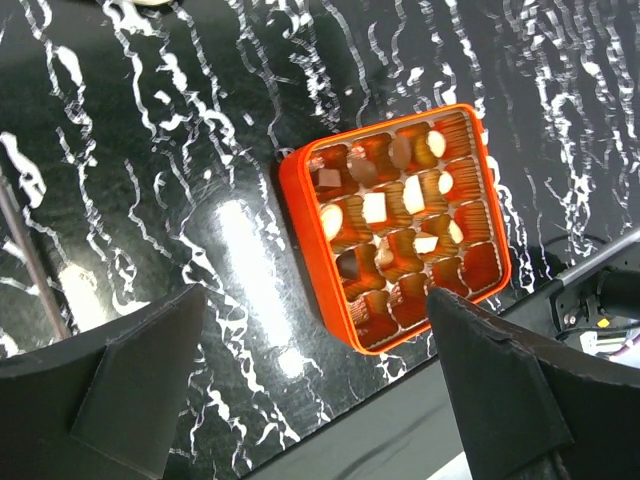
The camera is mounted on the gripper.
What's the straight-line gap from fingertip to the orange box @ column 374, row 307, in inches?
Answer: 9.3 in
